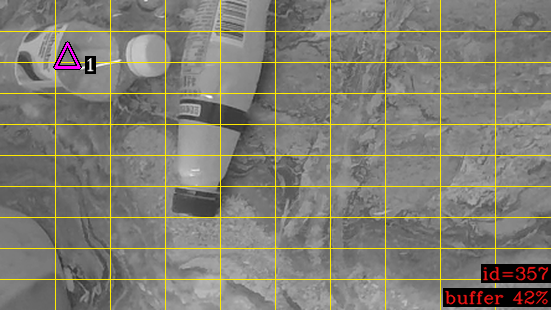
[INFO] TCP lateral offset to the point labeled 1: 18.1cm left
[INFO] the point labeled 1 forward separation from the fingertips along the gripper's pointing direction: 28.4cm
